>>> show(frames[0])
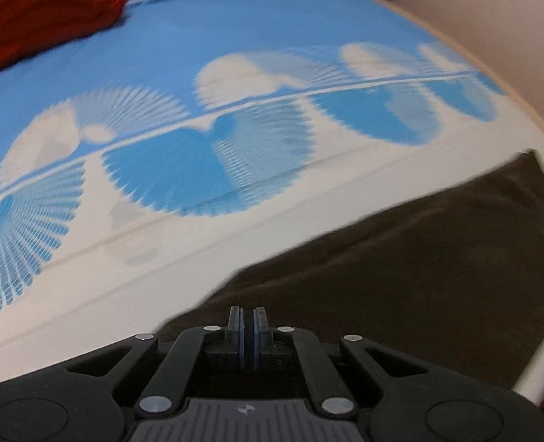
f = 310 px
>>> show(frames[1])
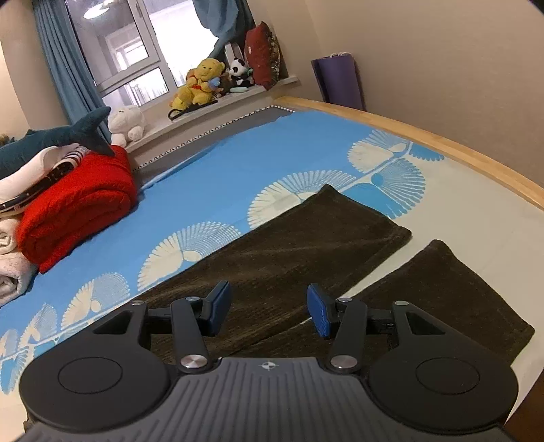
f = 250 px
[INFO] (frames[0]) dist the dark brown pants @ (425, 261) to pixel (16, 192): 48.2 centimetres
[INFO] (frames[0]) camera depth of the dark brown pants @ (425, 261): 27.4 centimetres
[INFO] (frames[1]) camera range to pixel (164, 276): 55.6 centimetres
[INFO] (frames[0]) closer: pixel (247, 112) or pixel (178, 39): pixel (247, 112)
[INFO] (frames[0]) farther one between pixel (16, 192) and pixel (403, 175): pixel (403, 175)
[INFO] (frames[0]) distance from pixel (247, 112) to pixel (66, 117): 28.0 centimetres
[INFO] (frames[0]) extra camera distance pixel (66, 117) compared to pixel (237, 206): 5.4 centimetres
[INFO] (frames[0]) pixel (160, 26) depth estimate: 59.7 centimetres
